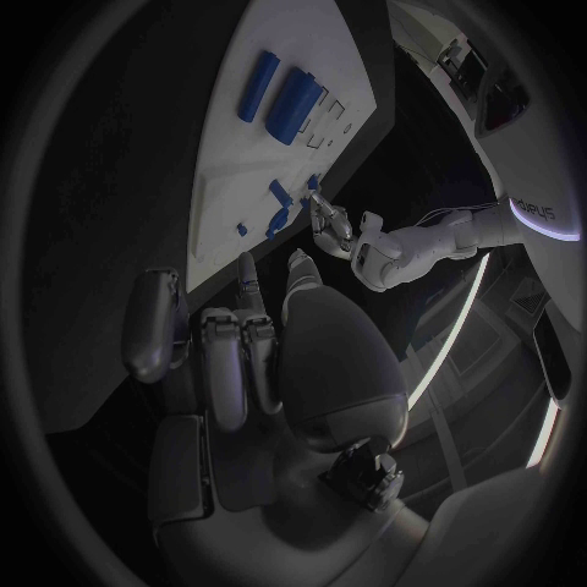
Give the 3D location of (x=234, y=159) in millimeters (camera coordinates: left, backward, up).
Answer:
(60, -150, 117)

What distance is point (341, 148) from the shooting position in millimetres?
328

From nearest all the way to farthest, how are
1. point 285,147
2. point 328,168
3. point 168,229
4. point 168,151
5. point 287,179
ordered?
point 168,151, point 168,229, point 285,147, point 287,179, point 328,168

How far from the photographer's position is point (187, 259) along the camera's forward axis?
0.720ft

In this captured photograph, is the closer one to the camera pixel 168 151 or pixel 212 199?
pixel 168 151

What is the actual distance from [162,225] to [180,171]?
53 mm

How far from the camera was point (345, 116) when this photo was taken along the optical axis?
0.698ft

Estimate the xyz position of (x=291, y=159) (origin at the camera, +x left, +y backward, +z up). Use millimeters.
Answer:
(-3, -231, 173)

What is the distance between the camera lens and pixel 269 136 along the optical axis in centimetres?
15.9

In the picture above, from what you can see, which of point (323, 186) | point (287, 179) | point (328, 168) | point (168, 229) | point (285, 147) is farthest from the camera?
point (323, 186)

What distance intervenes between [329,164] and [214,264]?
13.35 inches

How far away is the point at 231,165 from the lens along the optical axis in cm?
15.3

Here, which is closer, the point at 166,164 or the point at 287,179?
the point at 166,164

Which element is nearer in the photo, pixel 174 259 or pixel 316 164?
pixel 174 259

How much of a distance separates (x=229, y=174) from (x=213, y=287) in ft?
1.025

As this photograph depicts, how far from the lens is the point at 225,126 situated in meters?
0.111

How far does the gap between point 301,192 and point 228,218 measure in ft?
0.805

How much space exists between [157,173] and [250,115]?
8.8 centimetres

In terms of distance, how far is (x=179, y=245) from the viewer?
7.33 inches

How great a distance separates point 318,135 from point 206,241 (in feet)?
0.656

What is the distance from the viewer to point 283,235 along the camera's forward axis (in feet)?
1.949

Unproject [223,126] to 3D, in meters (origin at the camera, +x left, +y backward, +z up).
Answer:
(0.059, -0.109, 0.118)

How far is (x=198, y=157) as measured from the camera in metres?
0.118
